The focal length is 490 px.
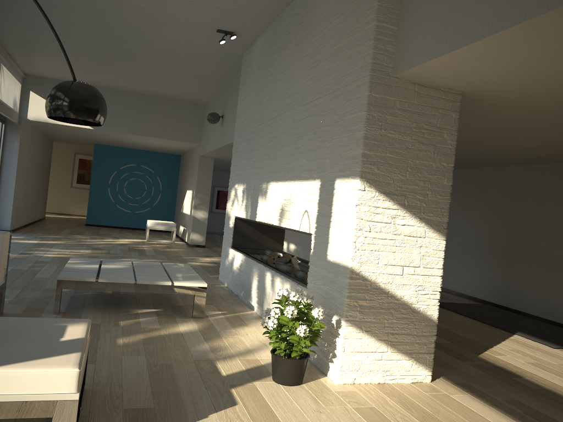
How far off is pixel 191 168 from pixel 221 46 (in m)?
5.33

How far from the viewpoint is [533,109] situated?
3.53m

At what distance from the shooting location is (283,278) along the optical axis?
13.6 ft

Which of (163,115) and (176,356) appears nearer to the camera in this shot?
(176,356)

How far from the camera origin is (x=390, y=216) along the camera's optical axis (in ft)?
10.2

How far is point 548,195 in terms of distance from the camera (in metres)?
6.03

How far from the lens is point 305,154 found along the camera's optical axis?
12.9ft

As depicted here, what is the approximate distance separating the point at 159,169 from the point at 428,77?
11.3m

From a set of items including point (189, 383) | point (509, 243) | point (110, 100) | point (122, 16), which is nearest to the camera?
point (189, 383)

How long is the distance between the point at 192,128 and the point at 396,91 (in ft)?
25.4

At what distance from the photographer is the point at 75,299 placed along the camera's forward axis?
4.53 meters

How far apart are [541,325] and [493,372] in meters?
2.47

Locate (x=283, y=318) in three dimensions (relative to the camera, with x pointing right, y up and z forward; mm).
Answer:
(15, -676, 2897)

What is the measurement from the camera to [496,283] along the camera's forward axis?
6689mm

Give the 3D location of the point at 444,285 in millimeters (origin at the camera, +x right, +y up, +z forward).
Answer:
(2582, -1279, 7722)

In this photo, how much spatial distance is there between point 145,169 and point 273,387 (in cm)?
1132

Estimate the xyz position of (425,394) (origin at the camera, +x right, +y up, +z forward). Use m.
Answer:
(0.89, -1.17, 3.01)

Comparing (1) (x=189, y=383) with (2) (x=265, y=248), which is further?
(2) (x=265, y=248)

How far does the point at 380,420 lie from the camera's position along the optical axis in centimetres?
255

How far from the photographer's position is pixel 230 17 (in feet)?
17.4

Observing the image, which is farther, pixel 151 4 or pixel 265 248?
pixel 265 248

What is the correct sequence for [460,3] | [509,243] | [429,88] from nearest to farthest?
[460,3] → [429,88] → [509,243]

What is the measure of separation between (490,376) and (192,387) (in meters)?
2.17
